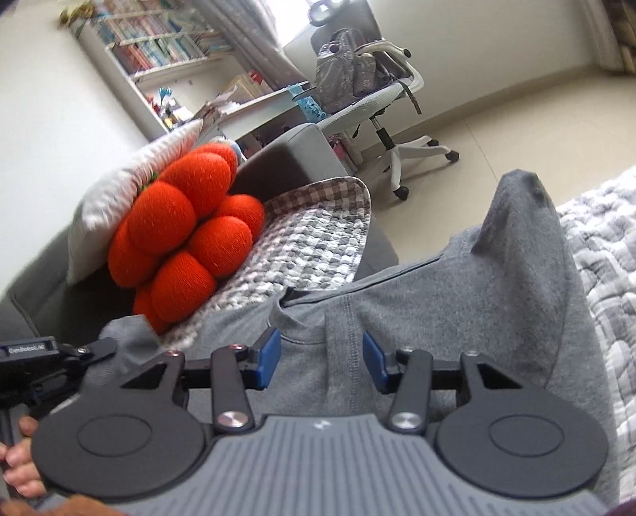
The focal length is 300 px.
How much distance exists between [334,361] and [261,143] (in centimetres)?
169.4

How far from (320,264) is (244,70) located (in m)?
1.92

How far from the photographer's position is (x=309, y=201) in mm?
612

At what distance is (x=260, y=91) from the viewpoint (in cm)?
165.9

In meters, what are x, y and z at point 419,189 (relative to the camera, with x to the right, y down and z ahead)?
(0.452, -0.333, 1.247)

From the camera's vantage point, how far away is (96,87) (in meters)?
0.93

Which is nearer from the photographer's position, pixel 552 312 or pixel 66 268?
pixel 552 312

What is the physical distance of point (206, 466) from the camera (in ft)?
0.14

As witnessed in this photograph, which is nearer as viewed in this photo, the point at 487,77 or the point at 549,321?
the point at 549,321

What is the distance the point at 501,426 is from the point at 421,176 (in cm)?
144.2

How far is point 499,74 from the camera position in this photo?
135.5cm

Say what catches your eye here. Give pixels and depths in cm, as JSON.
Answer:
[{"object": "collar", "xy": [294, 334], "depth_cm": 22.6}, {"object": "grey T-shirt", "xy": [457, 318], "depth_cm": 14.6}]

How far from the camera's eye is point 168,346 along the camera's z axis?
1.494ft

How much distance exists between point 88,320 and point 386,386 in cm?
78.7

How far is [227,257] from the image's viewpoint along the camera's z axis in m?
0.49

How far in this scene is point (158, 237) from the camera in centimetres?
44.8

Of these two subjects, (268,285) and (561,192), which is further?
(561,192)

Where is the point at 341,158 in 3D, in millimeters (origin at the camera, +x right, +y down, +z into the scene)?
(142, -686, 1844)
